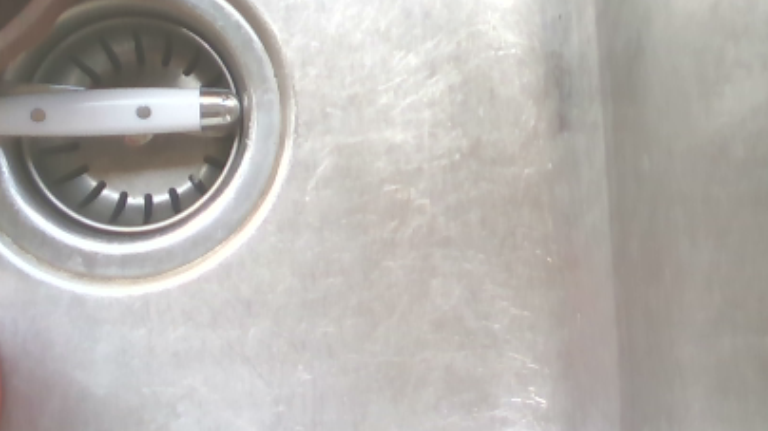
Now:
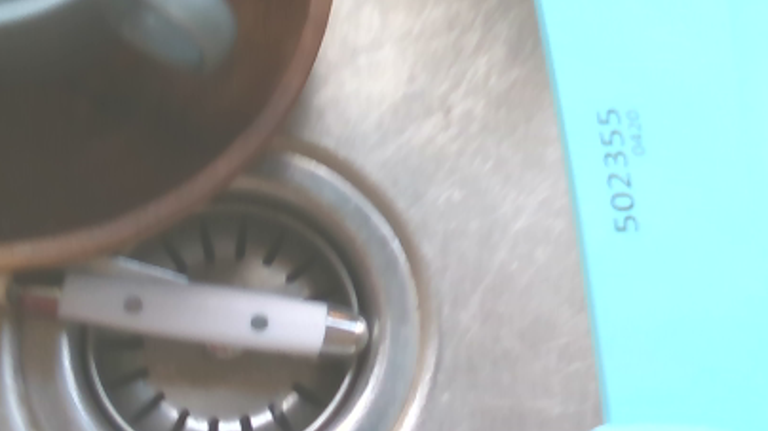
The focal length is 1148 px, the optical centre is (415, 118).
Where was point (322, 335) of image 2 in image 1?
[197, 112]
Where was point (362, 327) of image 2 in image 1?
[233, 100]
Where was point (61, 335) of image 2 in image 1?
out of view
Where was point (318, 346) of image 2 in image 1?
[197, 122]
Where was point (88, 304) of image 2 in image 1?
[1, 121]
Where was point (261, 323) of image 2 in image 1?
[145, 112]
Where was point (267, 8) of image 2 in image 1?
out of view
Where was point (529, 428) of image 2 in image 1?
[384, 153]
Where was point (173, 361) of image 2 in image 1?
[96, 153]
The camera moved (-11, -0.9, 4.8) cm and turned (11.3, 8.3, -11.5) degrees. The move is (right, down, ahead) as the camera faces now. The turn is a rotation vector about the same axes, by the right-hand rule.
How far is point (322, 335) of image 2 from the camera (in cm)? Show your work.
Same point in image 1: (197, 112)
Lens distortion: small
With the camera's turn undone = (197, 112) rotated by (-11.3, -8.3, 11.5) degrees = (-3, 281)
Shift in x = -3 - 322 = -325 px
Pixels from centre = -3 - 415 = -418 px
Depth = (focal length × move right - pixels from centre × move ahead) / shift = (1148 × (-11) - (-418) × 4.8) / (-325) = (-12628 - (-2006.4)) / (-325) = -10621.6 / (-325) = 32.7 cm
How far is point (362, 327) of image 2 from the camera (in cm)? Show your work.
Same point in image 1: (233, 100)
Lens distortion: small
With the camera's turn undone = (233, 100) rotated by (-11.3, -8.3, 11.5) degrees = (38, 276)
Shift in x = 38 - 362 = -324 px
Pixels from centre = 38 - 415 = -377 px
Depth = (focal length × move right - pixels from centre × move ahead) / shift = (1148 × (-11) - (-377) × 4.8) / (-324) = (-12628 - (-1809.6)) / (-324) = -10818.4 / (-324) = 33.4 cm
